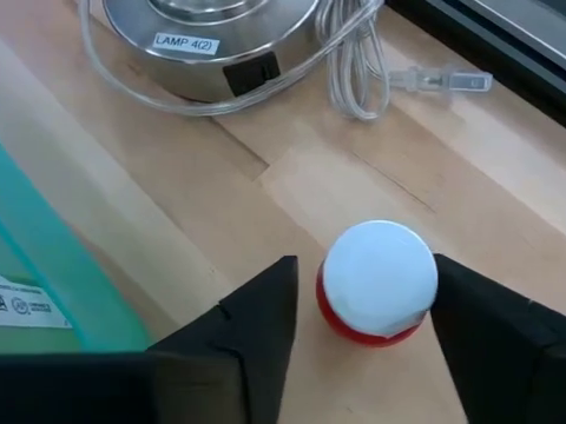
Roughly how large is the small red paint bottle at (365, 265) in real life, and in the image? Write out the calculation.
Physical size ≈ 2.6 cm
Opposite edges: (335, 240), (423, 313)
Size in pixels = √((423 − 335)² + (313 − 240)²) = 114 px
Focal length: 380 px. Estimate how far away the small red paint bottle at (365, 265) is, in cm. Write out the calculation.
Depth = focal length × physical size / size in pixels = 380 × 2.6 / 114 = 8.7 cm
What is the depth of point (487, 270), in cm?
18.6
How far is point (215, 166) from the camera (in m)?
0.21
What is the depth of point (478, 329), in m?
0.07
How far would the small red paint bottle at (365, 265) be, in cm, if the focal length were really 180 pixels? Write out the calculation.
Depth = focal length × physical size / size in pixels = 180 × 2.6 / 114 = 4.1 cm
